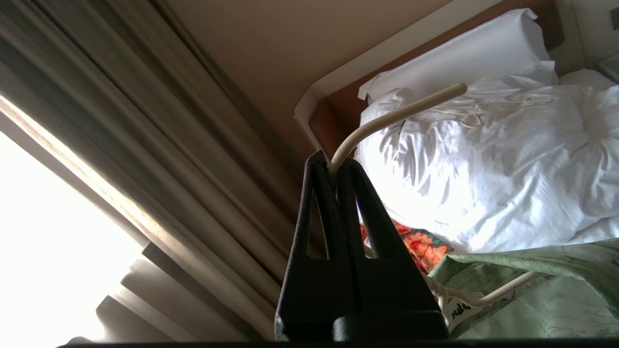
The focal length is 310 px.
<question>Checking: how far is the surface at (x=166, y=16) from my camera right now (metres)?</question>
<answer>1.898</answer>
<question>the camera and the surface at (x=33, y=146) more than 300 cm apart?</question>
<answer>nope</answer>
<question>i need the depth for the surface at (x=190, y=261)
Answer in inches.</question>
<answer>60.0</answer>
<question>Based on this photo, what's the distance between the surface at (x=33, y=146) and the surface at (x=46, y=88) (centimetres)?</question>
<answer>25.2</answer>
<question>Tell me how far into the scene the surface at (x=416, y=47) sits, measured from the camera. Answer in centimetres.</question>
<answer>156.2</answer>
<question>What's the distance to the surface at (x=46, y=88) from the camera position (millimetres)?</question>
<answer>1304</answer>
